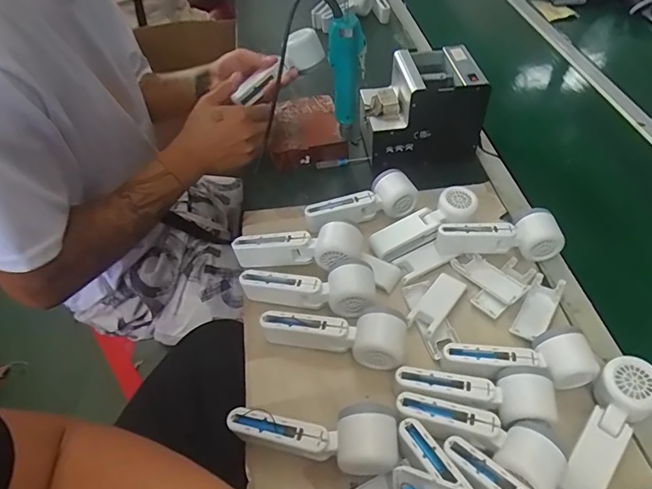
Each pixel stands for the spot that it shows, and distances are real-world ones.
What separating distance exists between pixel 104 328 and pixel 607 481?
77.5cm

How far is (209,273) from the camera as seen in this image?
2.686 feet

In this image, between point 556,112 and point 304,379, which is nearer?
point 304,379

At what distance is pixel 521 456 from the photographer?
16.11 inches

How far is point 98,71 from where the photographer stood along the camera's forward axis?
2.383 ft

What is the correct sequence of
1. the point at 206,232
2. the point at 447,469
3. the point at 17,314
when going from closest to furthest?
the point at 447,469 < the point at 206,232 < the point at 17,314

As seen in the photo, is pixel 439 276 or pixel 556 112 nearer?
pixel 439 276

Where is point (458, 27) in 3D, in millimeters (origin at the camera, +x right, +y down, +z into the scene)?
(481, -782, 1564)

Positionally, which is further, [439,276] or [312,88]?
[312,88]

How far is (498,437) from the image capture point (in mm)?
420

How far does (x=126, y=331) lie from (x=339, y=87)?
1.858 ft

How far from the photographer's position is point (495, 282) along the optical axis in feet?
1.905

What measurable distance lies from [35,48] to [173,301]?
0.414 meters

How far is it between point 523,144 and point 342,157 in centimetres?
134.8

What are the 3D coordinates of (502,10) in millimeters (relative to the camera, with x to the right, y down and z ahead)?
(648, -858, 1576)

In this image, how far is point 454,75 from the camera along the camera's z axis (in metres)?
0.698

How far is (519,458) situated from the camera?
408 millimetres

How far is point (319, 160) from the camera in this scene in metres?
0.763

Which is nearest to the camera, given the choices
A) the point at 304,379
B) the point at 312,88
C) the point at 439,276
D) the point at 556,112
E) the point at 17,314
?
the point at 304,379

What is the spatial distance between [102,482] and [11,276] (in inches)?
14.42

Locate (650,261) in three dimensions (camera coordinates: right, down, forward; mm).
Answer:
(736, 39, 943)

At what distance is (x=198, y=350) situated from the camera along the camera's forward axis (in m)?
0.622

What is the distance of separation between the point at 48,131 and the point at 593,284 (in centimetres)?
109.3
